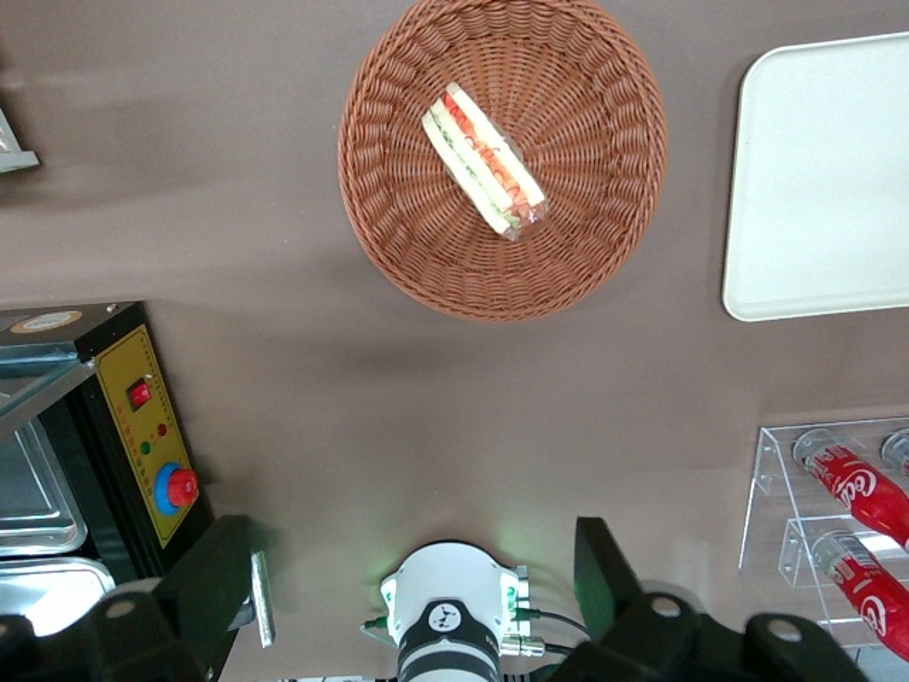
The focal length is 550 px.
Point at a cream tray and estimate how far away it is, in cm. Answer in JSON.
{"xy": [824, 171], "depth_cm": 54.2}
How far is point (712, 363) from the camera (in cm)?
62.9
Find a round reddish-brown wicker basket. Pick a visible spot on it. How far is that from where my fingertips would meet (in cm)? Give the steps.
Where the fingertips would meet: pixel (417, 525), depth ≈ 16.3 cm
Round reddish-brown wicker basket: pixel (412, 256), depth ≈ 55.2 cm
Forward = object depth - fingertip depth = 55.2 - 16.3 = 38.9 cm
Right of the fingertips ≈ -3.4 cm
Down from the fingertips ≈ -14.5 cm
Distance = √(forward² + right² + down²) = √(38.9² + (-3.4)² + (-14.5)²) = 41.7 cm
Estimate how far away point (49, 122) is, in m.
0.530
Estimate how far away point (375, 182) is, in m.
0.524
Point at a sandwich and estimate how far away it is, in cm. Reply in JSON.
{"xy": [486, 161], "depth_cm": 45.0}
